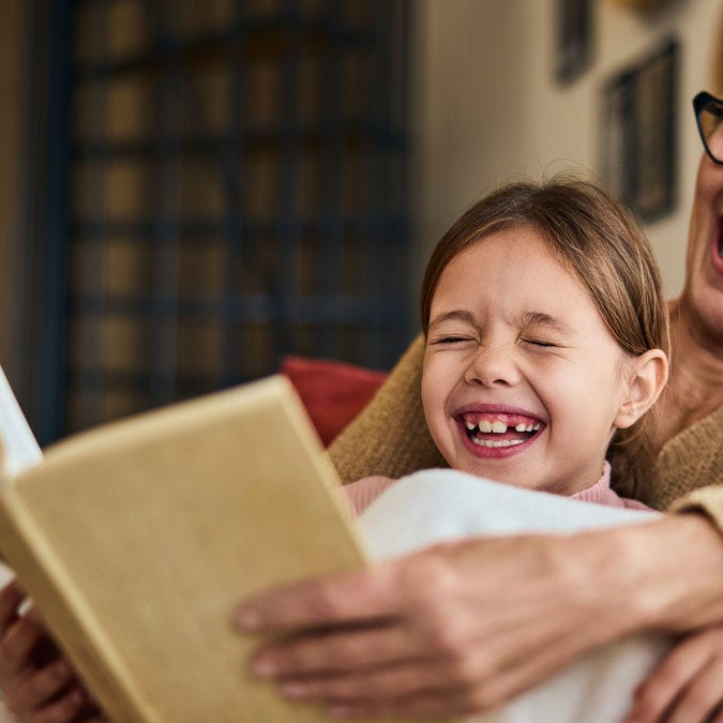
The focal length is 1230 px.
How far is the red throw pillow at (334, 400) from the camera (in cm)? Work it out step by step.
Opposite edges: (320, 440), (387, 373)
Real size ~ 13.3 cm
Size in pixels = sqrt((387 - 320)**2 + (440 - 373)**2) = 95 px
Distance from the camera = focal length * real size / size in pixels = 1230 * 13.3 / 95 = 172.2 cm
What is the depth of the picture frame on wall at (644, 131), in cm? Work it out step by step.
Opposite edges: (647, 51), (643, 224)
Real size ~ 36.1 cm
Size in pixels = sqrt((647 - 643)**2 + (224 - 51)**2) = 173 px
Distance from the camera = focal length * real size / size in pixels = 1230 * 36.1 / 173 = 256.7 cm
